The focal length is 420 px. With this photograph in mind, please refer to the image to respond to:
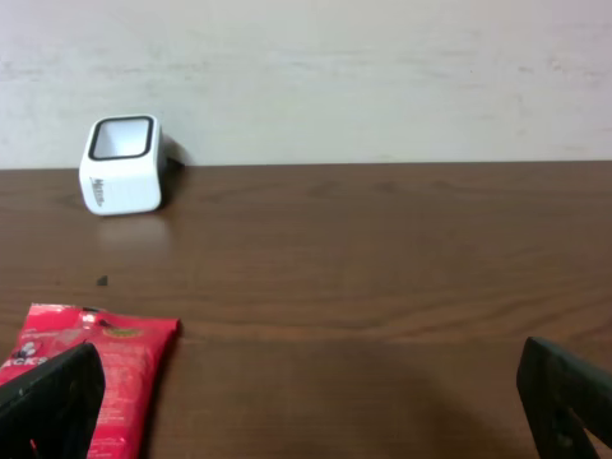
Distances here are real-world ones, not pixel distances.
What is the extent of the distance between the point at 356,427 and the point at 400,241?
21.8 centimetres

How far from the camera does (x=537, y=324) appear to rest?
0.328m

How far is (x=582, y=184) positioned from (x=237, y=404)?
51.3cm

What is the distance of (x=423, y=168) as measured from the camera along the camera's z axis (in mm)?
586

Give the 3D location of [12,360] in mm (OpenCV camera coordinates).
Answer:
(-194, 86, 270)

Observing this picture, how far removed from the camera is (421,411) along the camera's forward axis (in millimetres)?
266

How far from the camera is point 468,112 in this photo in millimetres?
571

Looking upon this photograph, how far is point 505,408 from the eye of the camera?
0.870 ft

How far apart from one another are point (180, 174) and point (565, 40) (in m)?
0.541

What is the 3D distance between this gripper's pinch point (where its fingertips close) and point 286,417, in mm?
190

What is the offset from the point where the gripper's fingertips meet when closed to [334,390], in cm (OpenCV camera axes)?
(2.0, 7.5, 18.5)

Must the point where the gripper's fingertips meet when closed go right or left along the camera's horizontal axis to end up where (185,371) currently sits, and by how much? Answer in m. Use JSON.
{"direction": "left", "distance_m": 0.086}

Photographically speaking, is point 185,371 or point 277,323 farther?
point 277,323

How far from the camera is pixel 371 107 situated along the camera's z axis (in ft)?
1.866

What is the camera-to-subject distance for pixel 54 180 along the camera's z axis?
58.7cm

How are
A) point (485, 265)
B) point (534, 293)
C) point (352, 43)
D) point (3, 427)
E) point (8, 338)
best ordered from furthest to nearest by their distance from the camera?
point (352, 43)
point (485, 265)
point (534, 293)
point (8, 338)
point (3, 427)

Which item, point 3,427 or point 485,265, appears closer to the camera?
point 3,427

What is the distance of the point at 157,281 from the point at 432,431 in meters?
0.265

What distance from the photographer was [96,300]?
0.364 meters

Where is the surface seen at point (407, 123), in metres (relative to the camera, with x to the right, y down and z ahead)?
(0.142, -0.149, 0.580)

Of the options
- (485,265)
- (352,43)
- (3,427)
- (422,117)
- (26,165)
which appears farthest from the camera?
(26,165)

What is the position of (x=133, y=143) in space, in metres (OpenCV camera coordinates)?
(-0.212, -0.106, 0.505)

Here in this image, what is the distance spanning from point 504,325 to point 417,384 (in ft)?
0.319

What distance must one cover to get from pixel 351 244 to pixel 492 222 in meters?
0.166

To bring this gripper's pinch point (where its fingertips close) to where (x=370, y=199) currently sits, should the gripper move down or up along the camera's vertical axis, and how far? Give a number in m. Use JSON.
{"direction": "up", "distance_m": 0.072}

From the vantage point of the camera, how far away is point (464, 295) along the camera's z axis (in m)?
0.360

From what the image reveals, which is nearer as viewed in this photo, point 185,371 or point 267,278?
point 185,371
